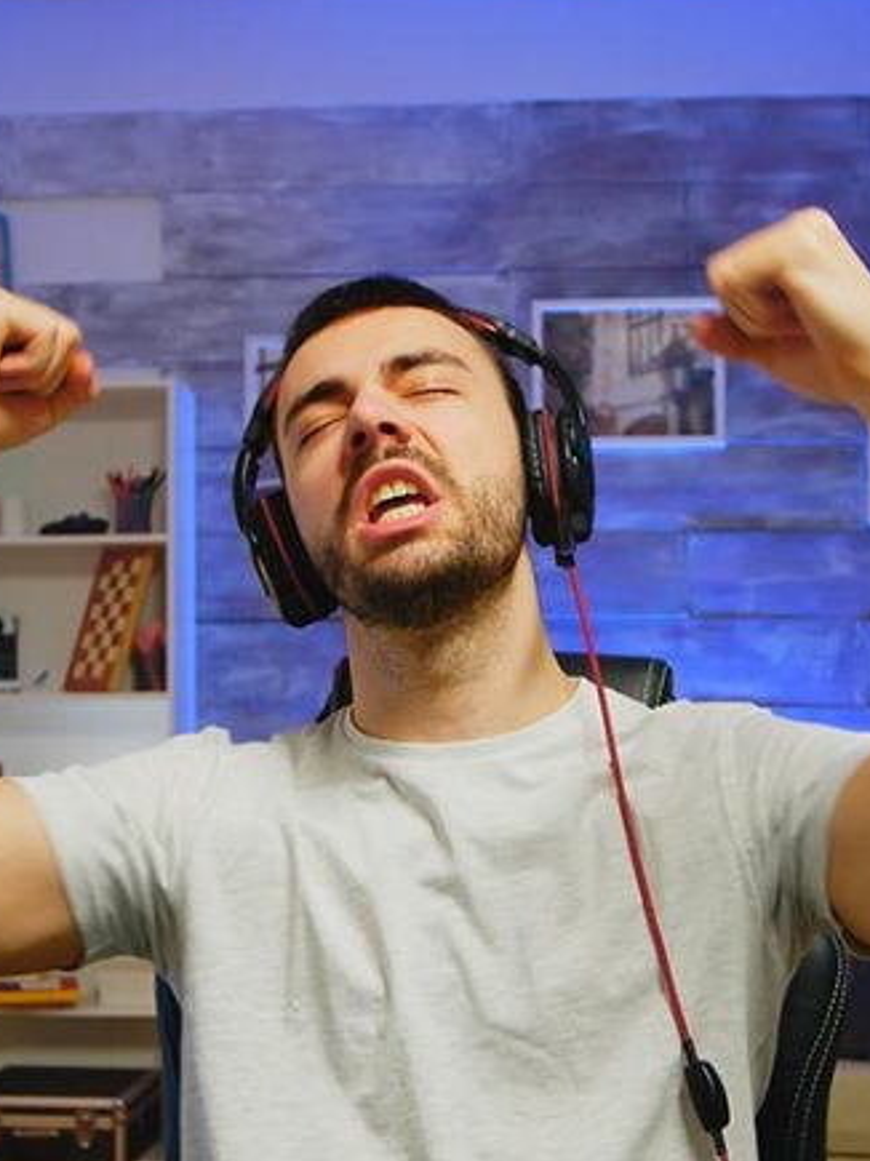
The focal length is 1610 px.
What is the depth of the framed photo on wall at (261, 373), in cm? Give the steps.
Edge pixels: (250, 336), (250, 415)
True span ≈ 21.7 cm
Span in pixels = 415 - 336 = 79 px
Distance from the camera = focal length * true span / span in pixels = 1610 * 21.7 / 79 = 442.2 cm
